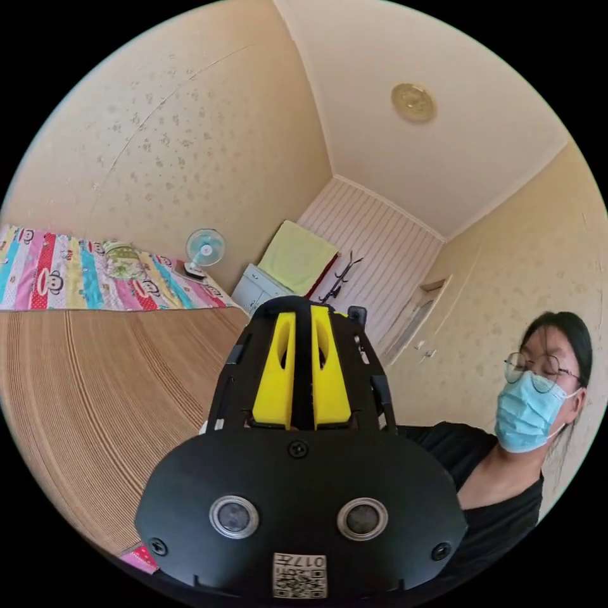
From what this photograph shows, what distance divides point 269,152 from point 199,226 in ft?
3.47

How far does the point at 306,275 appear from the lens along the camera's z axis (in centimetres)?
243.7

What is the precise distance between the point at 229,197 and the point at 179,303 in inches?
47.09

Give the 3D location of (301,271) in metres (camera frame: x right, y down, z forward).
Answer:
(-0.079, -0.557, 2.448)

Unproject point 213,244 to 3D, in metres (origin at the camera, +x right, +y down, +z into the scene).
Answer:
(-0.808, -0.574, 1.359)

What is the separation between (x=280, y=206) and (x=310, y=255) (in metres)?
0.81

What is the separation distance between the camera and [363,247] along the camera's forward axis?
2606mm

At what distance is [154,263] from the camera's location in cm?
107.1

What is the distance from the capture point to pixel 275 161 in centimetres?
154.6

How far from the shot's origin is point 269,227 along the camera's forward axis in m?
2.34

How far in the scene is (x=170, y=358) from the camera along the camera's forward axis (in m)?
0.60

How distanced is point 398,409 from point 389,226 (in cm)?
263.9

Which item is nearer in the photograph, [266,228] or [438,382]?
[438,382]

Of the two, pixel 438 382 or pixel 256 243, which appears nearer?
pixel 438 382

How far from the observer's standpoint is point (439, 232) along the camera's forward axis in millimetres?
2378

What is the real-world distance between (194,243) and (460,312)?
7.268 feet

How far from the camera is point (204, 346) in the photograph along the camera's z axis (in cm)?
81.7

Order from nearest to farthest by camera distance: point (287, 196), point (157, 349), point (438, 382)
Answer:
point (157, 349), point (438, 382), point (287, 196)

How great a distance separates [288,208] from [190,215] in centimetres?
150.8

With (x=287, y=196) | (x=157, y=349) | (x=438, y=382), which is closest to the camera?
(x=157, y=349)

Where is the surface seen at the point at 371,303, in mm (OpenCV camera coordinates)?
(971, -128, 2616)

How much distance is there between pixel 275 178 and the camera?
5.747 feet
